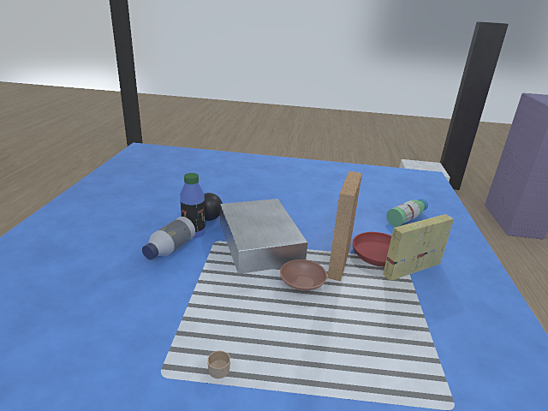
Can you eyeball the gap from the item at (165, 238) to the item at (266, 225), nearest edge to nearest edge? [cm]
6.4
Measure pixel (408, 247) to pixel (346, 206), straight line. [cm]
15.7
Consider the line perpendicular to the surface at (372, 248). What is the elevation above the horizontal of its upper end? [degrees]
90
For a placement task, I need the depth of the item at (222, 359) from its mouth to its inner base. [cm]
1.7
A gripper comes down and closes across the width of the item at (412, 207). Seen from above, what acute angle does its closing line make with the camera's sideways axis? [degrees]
48
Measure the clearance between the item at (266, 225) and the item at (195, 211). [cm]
3.7
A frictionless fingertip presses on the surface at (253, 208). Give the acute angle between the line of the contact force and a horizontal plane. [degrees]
90
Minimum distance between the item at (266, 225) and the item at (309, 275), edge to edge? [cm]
0.8
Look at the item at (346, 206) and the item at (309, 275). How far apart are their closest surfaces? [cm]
0.7
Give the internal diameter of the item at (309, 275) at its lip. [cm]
8.2
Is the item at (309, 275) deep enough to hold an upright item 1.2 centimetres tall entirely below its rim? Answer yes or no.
yes
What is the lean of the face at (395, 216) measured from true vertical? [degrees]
1
